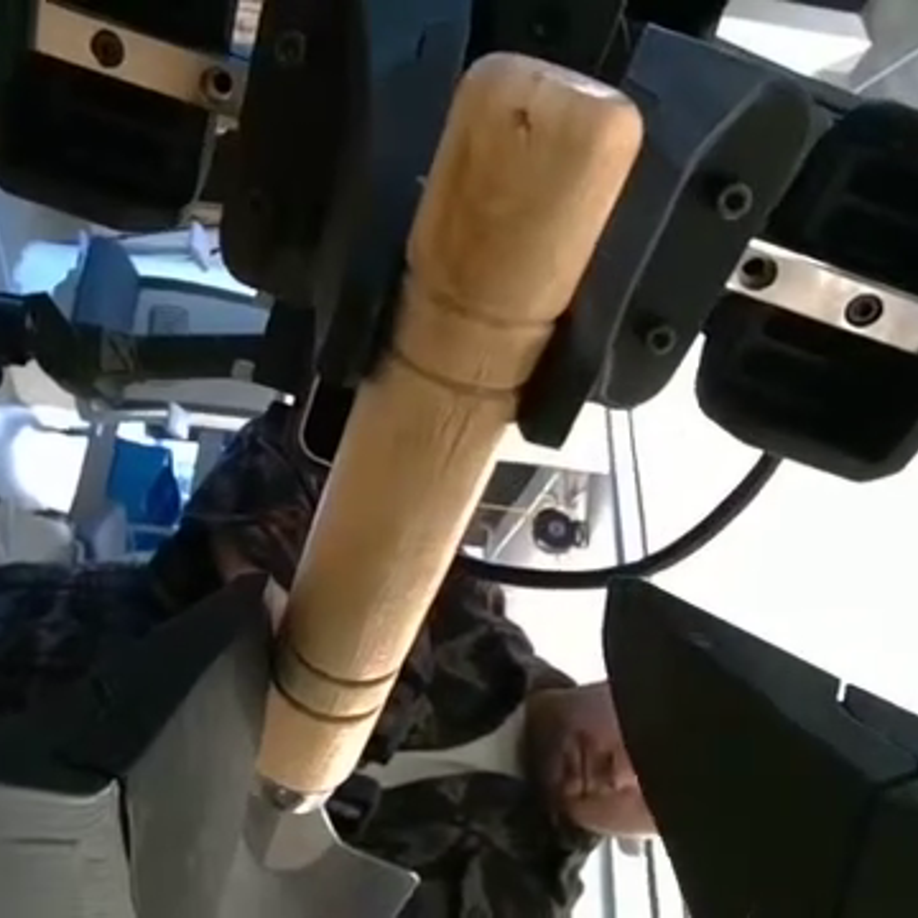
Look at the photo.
**Numbering them 1 and 2 from the left in this photo, which gets number 1, the wooden-handled trowel or the wooden tool handle?
(A) the wooden tool handle
(B) the wooden-handled trowel**
B

**Going by the picture, should the wooden-handled trowel be shifted right or left to make it less off-centre?
(A) right
(B) left**
A

**Starting a slow downward pan at the top of the picture, which would a viewer see before the other: the wooden-handled trowel or the wooden tool handle?
(A) the wooden tool handle
(B) the wooden-handled trowel**
A

**Ranking the objects by how close they appear to the image's bottom edge, closest first, does the wooden-handled trowel rank above the wooden tool handle?
(A) yes
(B) no**
A

